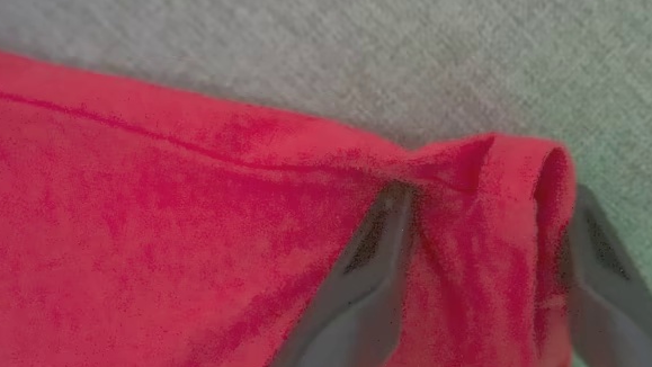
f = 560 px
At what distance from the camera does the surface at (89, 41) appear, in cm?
Approximately 11.4 centimetres.
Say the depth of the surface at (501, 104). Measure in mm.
Its depth is about 97 millimetres.
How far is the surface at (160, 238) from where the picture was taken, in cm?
Its depth is about 10.8 centimetres.
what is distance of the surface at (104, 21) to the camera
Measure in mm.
That's 114 millimetres.
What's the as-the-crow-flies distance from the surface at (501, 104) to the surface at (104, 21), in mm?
Somewhere around 75 millimetres.
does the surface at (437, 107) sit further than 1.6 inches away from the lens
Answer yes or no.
yes
